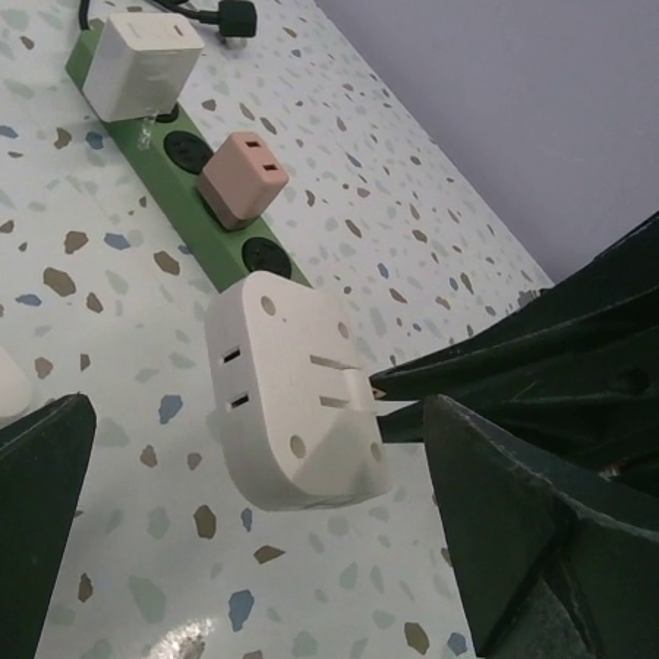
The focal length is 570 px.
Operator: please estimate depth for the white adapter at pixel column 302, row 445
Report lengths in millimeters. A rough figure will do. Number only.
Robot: 143
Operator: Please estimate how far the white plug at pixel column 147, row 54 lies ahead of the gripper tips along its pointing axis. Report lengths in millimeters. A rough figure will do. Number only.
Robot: 236
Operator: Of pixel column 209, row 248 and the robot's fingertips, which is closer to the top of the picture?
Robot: pixel column 209, row 248
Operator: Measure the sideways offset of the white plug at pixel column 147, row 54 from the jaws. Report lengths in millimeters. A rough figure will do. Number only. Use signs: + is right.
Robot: -68
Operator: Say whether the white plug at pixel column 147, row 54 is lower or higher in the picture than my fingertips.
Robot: higher
